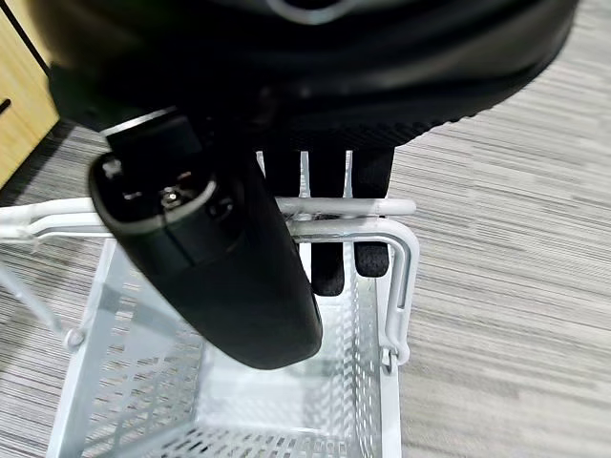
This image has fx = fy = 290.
Of pixel [445, 114] and pixel [566, 364], the one with the larger depth is pixel [566, 364].
Looking through the camera, pixel [18, 367] is about 0.559 metres away.
Relative to the camera, pixel [547, 178] sits at a depth of 0.851 metres.
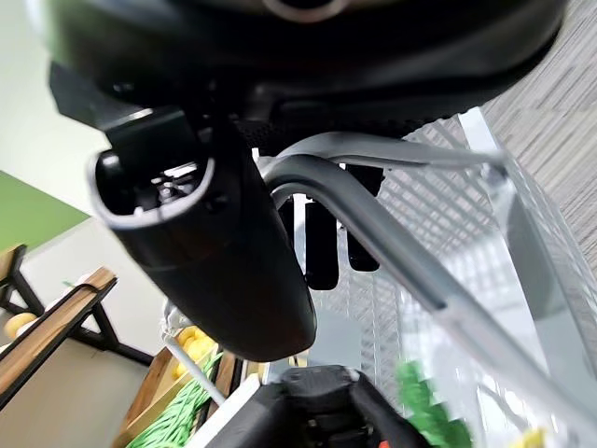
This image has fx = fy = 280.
Of pixel [337, 130] and pixel [573, 423], the one with the larger depth is pixel [573, 423].
Looking through the camera, pixel [214, 318] is about 0.069 metres away.
Relative to the camera, pixel [265, 121] sits at a depth of 0.058 metres.
